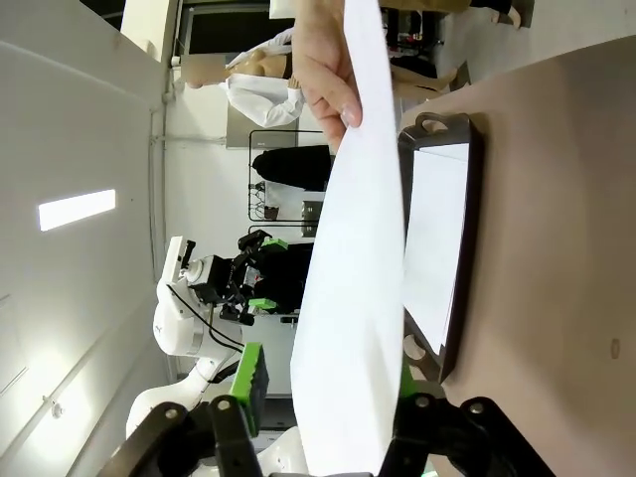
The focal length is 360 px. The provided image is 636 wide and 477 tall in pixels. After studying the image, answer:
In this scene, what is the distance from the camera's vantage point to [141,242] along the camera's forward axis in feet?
12.066

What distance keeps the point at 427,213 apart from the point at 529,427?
1.263 feet

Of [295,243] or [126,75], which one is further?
[295,243]

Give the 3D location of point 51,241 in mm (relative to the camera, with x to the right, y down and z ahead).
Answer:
(-1881, -47, 2020)

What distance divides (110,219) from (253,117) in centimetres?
193.2

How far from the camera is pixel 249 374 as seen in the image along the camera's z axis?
0.120m

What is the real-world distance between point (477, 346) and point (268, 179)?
3.680 meters

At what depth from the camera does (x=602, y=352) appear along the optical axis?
0.702 ft

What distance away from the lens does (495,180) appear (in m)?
0.388

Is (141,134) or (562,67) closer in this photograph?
(562,67)

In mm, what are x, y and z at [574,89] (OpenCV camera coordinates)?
(227, -141, 239)

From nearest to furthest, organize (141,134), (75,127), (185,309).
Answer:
(185,309) → (75,127) → (141,134)

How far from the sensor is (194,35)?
3.807 meters

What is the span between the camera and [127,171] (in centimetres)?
324.5

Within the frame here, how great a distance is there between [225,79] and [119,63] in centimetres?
178.7

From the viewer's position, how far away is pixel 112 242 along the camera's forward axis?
2.987 m

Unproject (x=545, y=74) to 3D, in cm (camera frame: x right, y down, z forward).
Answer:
(22.4, -17.3, 27.6)

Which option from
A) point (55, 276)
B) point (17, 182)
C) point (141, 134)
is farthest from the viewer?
point (141, 134)

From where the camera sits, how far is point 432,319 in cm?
56.1

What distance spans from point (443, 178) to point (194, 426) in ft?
1.690

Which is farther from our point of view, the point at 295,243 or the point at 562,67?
the point at 295,243

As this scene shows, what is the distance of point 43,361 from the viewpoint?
5.915 ft

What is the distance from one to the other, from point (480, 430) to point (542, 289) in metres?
0.280
